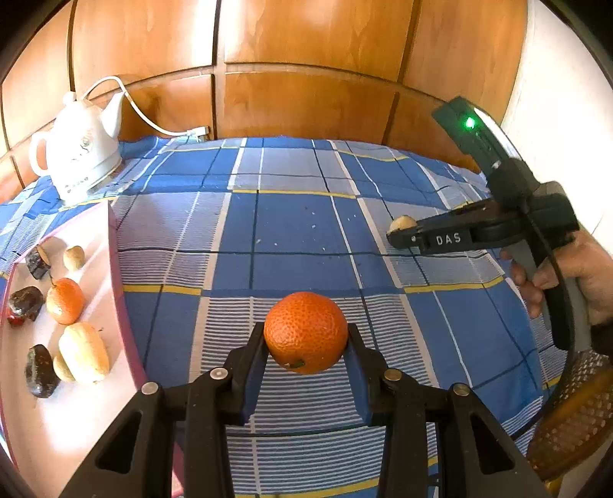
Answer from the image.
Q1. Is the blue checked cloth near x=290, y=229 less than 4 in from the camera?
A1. No.

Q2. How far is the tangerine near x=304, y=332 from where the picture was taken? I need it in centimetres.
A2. Approx. 9.6 cm.

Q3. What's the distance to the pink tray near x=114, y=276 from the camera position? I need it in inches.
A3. Approx. 5.8 in.

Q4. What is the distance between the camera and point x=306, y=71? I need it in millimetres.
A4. Approx. 349 mm.

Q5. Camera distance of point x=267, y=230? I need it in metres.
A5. Approx. 0.243 m.

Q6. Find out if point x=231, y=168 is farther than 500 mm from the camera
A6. No.

